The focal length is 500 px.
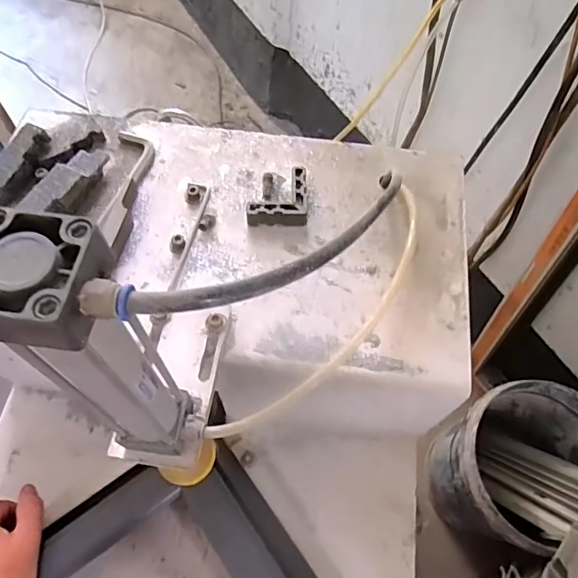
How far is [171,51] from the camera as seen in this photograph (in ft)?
6.858

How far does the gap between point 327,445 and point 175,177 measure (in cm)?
34.9

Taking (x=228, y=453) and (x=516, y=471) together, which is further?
(x=516, y=471)

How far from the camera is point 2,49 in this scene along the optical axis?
2005 mm

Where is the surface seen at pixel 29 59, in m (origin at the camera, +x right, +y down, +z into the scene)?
(-1.046, -0.926, 2.003)

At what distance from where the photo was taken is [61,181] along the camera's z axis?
479mm

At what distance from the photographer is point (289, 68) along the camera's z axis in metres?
1.651

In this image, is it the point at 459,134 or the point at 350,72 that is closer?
the point at 459,134

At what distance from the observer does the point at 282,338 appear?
1.443 ft

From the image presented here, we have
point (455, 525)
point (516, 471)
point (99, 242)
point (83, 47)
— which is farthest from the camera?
point (83, 47)

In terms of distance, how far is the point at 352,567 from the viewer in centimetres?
53.0

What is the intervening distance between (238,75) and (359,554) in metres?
1.795

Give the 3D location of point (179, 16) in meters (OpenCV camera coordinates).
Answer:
(-0.477, -1.187, 2.162)

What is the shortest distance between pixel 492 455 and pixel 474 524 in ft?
0.675

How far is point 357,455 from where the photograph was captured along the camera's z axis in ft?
1.904

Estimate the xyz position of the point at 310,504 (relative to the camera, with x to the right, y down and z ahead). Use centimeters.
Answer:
(2.4, 24.4, 56.1)

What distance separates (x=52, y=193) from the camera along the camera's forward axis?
46.8cm

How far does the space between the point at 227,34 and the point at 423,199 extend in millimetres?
1651

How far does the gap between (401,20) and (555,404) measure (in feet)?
3.200

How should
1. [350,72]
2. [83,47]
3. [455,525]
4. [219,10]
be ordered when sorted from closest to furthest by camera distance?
1. [455,525]
2. [350,72]
3. [219,10]
4. [83,47]

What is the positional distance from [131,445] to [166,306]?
0.719 ft

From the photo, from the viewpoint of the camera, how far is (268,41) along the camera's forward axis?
163.5 centimetres
